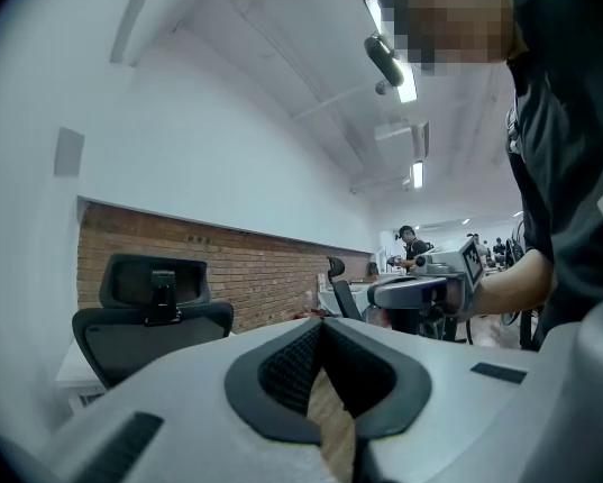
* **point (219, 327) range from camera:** 55.7 cm
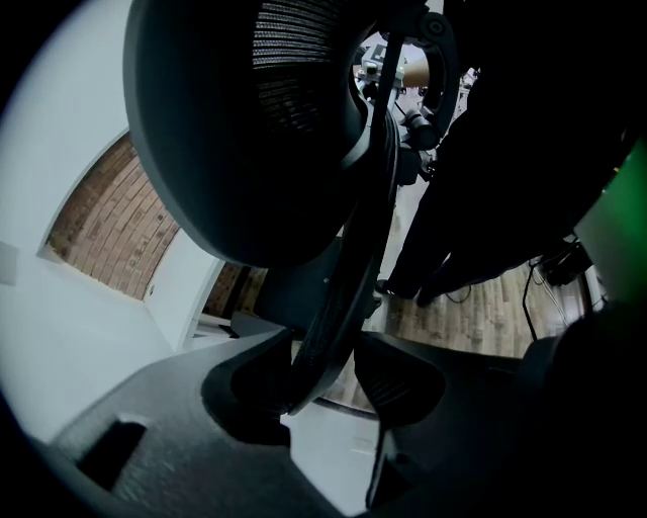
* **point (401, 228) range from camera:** 121.7 cm
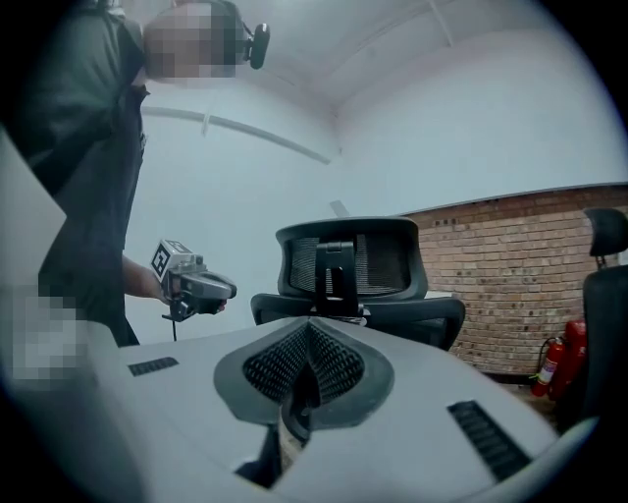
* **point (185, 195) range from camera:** 78.8 cm
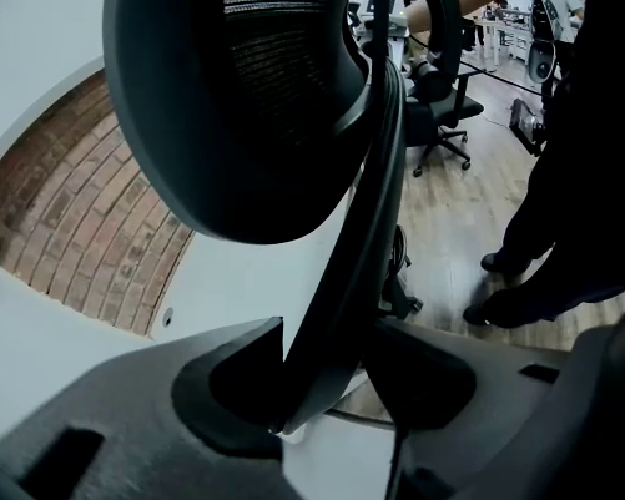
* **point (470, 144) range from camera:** 115.7 cm
